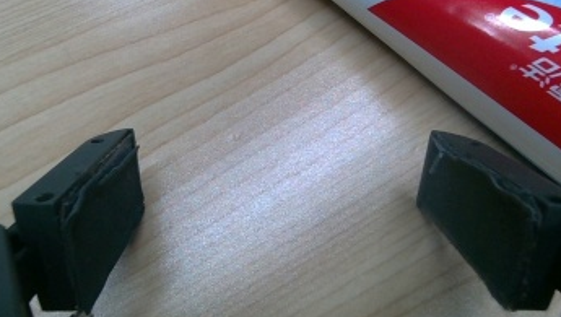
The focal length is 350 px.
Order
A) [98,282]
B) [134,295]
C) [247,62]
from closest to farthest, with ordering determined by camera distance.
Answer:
[98,282] < [134,295] < [247,62]

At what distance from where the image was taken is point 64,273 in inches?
2.39

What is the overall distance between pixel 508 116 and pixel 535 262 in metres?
0.055

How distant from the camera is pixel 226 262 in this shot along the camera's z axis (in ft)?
0.318

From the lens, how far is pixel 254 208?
4.09 inches

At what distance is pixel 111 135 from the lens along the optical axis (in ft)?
0.271

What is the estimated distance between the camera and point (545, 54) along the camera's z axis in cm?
9.9

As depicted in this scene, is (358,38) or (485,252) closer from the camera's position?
(485,252)

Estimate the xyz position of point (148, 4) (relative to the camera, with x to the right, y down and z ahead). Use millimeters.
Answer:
(-51, -60, 133)

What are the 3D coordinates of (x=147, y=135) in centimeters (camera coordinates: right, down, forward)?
(-4.3, -0.7, 11.0)

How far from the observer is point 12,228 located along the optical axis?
6.2 centimetres

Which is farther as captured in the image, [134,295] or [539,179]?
[134,295]

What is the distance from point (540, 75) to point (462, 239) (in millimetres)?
53

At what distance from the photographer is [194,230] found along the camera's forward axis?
10.0cm

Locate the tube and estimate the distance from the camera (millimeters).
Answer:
(500,34), 102 millimeters

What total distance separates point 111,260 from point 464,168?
0.080m

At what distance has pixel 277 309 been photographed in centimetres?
9.3

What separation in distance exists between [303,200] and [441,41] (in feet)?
0.210
